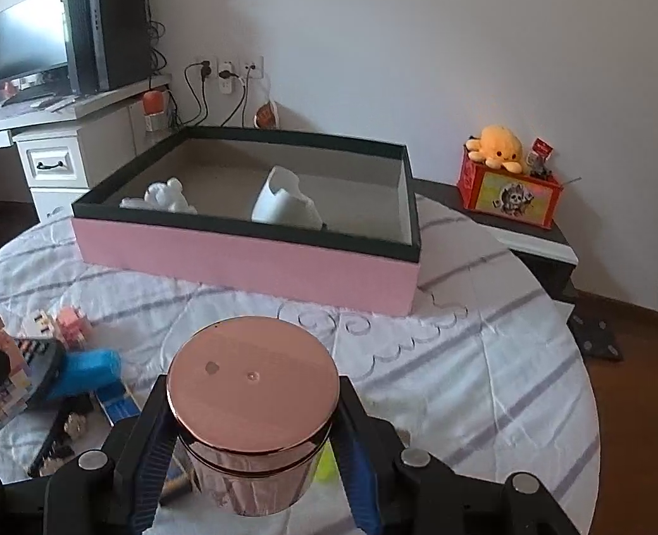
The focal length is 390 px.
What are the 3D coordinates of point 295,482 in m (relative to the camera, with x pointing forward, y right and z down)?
(0.095, -0.007, 0.059)

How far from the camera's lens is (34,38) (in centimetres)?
102.4

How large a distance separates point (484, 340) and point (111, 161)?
1.159 m

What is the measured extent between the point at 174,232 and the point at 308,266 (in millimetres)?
100

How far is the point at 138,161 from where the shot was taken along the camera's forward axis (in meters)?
0.358

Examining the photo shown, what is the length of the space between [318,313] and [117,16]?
1.231m

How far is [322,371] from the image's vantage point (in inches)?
3.89

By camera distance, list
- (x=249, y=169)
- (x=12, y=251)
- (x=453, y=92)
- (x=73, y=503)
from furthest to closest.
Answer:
(x=453, y=92)
(x=249, y=169)
(x=12, y=251)
(x=73, y=503)

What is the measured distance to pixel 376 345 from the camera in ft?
0.828

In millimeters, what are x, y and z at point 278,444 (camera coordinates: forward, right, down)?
(82, -10, 40)

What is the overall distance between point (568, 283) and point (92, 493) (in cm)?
137.5

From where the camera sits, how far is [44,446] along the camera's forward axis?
14.9cm

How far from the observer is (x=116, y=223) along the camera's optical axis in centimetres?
27.0

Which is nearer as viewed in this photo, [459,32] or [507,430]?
[507,430]

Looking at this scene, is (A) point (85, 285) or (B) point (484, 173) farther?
(B) point (484, 173)

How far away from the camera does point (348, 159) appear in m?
0.454

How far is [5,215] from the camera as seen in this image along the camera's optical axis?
1.697 m

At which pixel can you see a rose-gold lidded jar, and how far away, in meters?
(252,418), 0.086 meters
